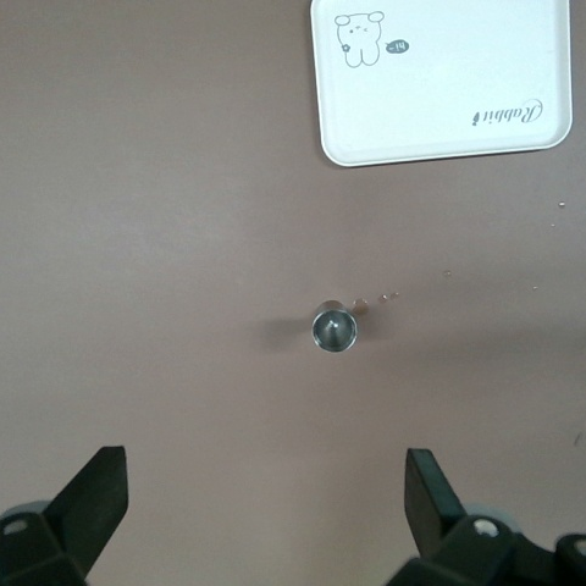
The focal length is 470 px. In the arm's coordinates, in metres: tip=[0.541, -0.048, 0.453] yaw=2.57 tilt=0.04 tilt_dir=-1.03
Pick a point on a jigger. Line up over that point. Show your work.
Jigger: at (333, 329)
Where the gripper would land: (300, 320)
Error right in the picture ≈ 0.039 m
Error up in the picture ≈ 0.004 m
Picture right, in the arm's axes = (cos(yaw), sin(yaw)) = (cos(2.57), sin(2.57)) = (-0.841, 0.541)
Picture up, in the arm's axes = (-sin(yaw), cos(yaw)) = (-0.541, -0.841)
Move = error right × picture right + error up × picture up = 0.039 × (-0.841, 0.541) + 0.004 × (-0.541, -0.841) = (-0.035, 0.018) m
Target = tip + move = (0.541, -0.048) + (-0.035, 0.018) = (0.506, -0.030) m
Length of the move = √((-0.035)² + 0.018²) = 0.039 m
Lined up before moving (within 0.02 m)? 0.039 ≥ 0.02, so no
